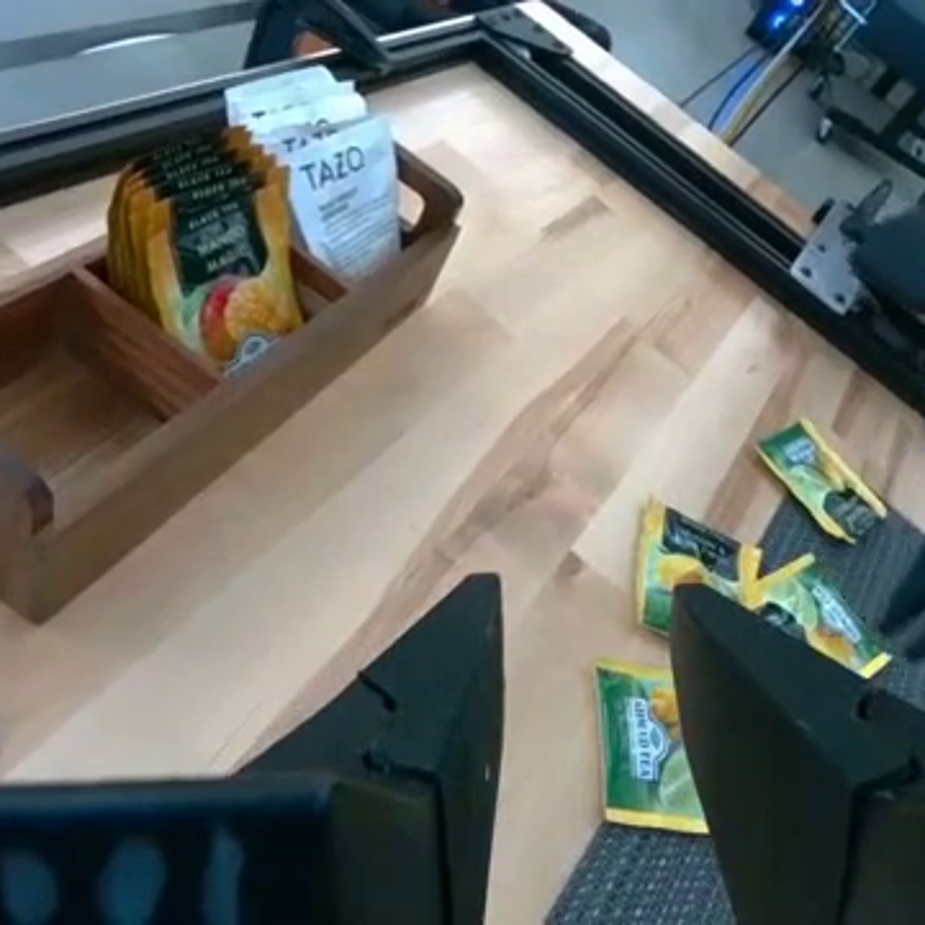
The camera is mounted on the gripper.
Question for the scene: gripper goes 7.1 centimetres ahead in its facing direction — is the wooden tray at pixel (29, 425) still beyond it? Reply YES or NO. YES.
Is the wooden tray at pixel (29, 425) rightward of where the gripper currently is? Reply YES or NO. NO.
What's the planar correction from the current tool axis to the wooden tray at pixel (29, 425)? 18.1 centimetres left, 2.7 centimetres down.
